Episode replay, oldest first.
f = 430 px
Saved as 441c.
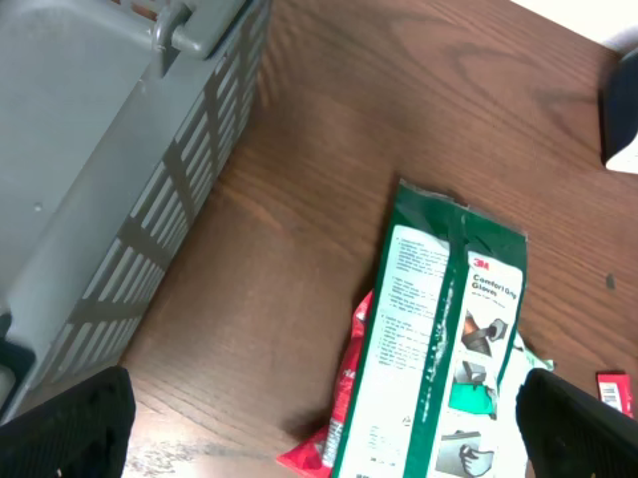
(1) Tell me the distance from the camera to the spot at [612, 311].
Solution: Maybe 428 mm.
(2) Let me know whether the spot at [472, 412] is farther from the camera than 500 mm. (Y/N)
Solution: N
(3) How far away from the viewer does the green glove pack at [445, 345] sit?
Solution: Somewhere near 348 mm.
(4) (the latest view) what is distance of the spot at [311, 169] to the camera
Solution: It's 410 mm away.
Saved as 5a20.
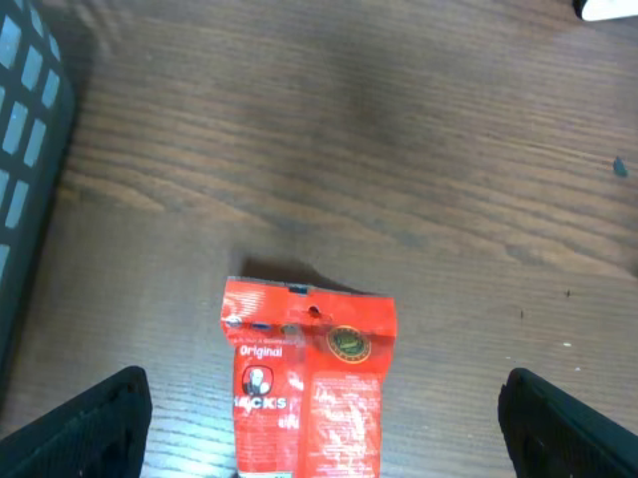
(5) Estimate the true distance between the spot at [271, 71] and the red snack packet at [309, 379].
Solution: 217 mm or so.
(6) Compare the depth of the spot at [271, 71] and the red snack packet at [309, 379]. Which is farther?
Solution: My answer is the spot at [271, 71].
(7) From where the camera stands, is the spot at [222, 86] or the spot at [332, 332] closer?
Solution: The spot at [332, 332] is closest.
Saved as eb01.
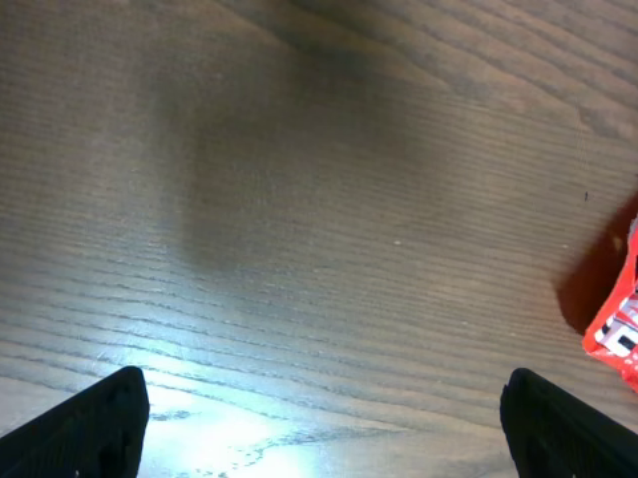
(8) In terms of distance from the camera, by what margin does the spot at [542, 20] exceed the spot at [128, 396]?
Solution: Estimated 143 mm.
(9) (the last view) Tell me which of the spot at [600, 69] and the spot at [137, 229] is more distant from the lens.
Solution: The spot at [600, 69] is the more distant one.
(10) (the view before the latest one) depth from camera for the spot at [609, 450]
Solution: It's roughly 61 mm from the lens.
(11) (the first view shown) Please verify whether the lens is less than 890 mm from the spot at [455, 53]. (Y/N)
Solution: Y
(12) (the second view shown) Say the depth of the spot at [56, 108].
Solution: I'd say 275 mm.
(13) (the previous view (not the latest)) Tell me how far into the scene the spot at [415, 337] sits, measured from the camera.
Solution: Around 293 mm.
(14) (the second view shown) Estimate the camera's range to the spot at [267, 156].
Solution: Close to 306 mm.
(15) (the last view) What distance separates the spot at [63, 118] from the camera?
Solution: 191 mm from the camera.
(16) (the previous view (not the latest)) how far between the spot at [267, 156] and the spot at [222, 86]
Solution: I get 62 mm.
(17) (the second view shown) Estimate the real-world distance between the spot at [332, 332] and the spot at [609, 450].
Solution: approx 205 mm
